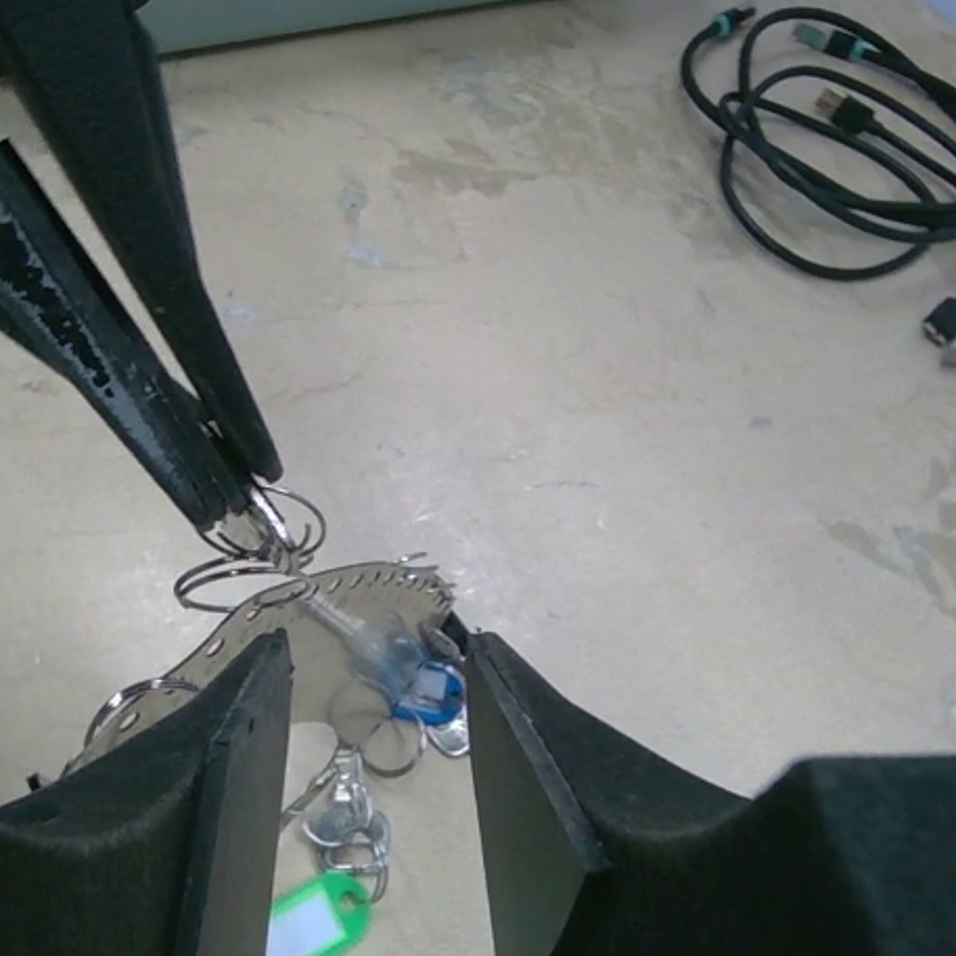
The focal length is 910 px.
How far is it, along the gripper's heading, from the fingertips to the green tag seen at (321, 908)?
In the gripper's forward direction, the gap from the tips to the green tag seen at (321, 908) measures 0.8 centimeters.
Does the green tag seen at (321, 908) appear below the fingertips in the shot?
Yes.
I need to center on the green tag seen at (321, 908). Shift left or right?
To bring the tool in line with the green tag seen at (321, 908), nudge it left.
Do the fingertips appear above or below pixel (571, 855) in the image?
The fingertips appear above pixel (571, 855) in the image.
